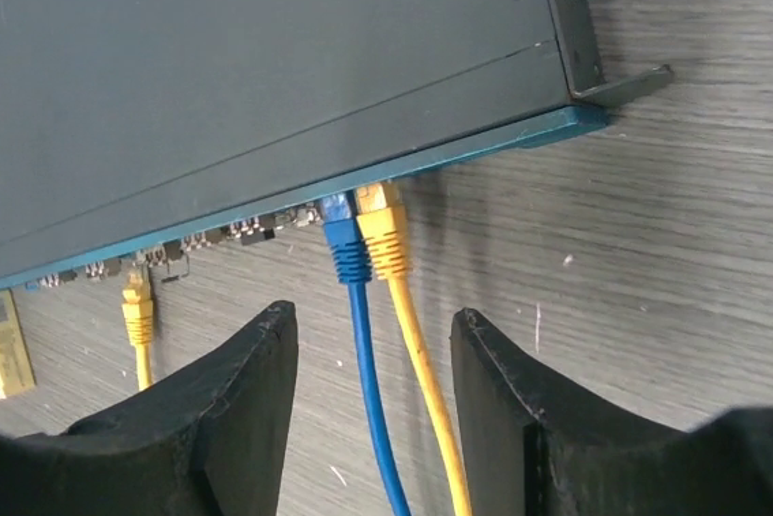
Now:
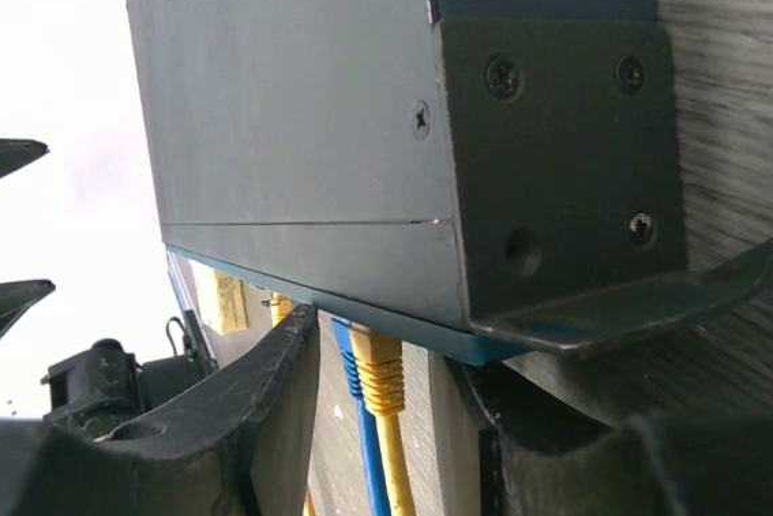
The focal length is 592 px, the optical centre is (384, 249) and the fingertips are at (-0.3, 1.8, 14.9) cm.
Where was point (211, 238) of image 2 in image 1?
[97, 222]
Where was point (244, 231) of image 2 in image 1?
[194, 179]
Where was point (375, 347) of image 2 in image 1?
[395, 214]
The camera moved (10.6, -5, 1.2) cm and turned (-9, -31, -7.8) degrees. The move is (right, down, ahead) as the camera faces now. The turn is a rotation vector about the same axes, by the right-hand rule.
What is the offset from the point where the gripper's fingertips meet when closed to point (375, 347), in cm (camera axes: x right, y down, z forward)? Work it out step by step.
In image 1: (395, 214)
Lens distortion: small
Without the rotation = (395, 214) rotated by (9, 31, 7.8) degrees = (773, 129)
Parallax in x = 773 - 375 = 398 px
Pixels from centre = 773 - 384 = 389 px
Depth = (focal length * move right - pixels from centre * move ahead) / parallax = (592 * 10.6 - 389 * 1.2) / 398 = (6275.2 - 466.8) / 398 = 5808.4 / 398 = 14.6 cm
Right of the camera = (x - centre x) * depth / focal length = (375 - 384) * 14.6 / 592 = -0.2 cm
Down from the camera = (y - centre y) * depth / focal length = (347 - 249) * 14.6 / 592 = 2.4 cm
From the fingertips = (right, down, depth) - fingertips = (-0.2, 2.4, 14.6) - (-0.3, 1.8, 14.9) = (0.1, 0.6, -0.3) cm
Between the fingers? yes
